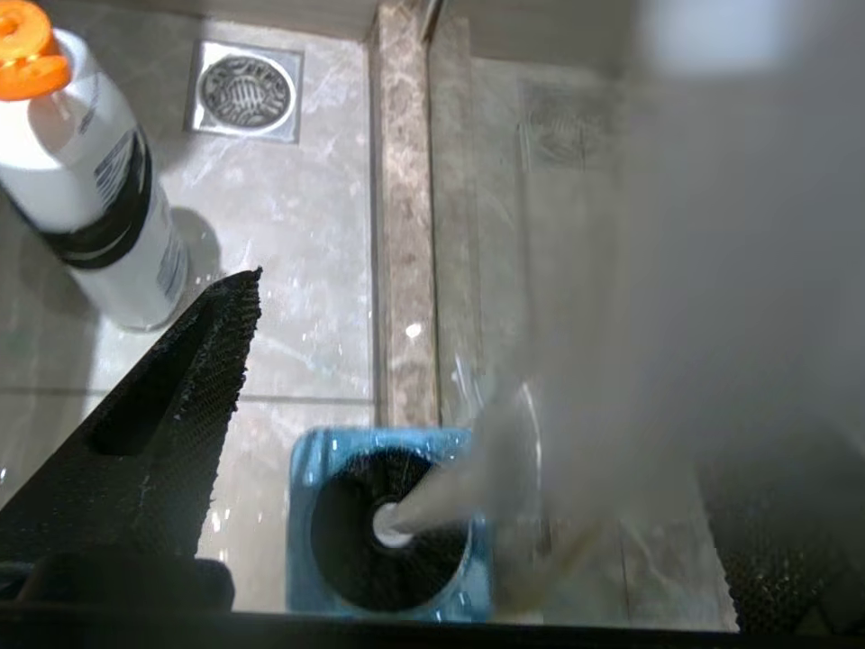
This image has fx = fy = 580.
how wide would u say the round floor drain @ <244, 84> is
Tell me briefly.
The round floor drain @ <244, 84> measures 8.1 centimeters across.
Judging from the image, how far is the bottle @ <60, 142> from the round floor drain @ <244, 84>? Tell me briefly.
Measured point to point, the bottle @ <60, 142> and the round floor drain @ <244, 84> are 33.0 centimeters apart.
